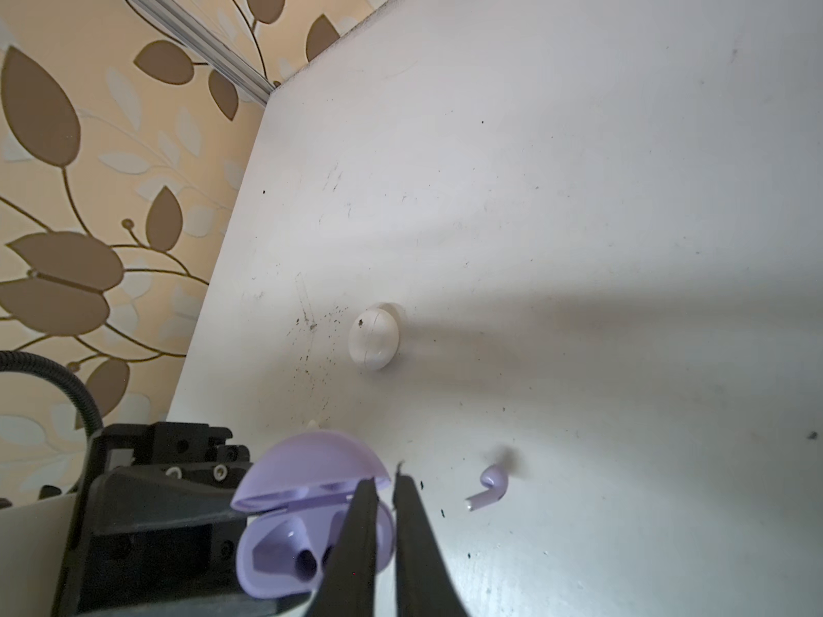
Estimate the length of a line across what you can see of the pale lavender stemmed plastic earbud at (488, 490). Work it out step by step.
True size ≈ 2.6 cm
Endpoints: (478, 508), (502, 469)
Apparent size = sqrt((502 - 478)^2 + (508 - 469)^2) = 46 px
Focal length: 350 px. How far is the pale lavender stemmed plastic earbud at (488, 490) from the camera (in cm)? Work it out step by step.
Distance = focal length * true size / apparent size = 350 * 2.6 / 46 = 19.8 cm
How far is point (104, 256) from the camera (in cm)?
57.1
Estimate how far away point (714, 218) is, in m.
0.177
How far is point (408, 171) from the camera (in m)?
0.349
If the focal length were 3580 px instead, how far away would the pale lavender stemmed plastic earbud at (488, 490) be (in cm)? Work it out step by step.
Distance = focal length * true size / apparent size = 3580 * 2.6 / 46 = 202.3 cm
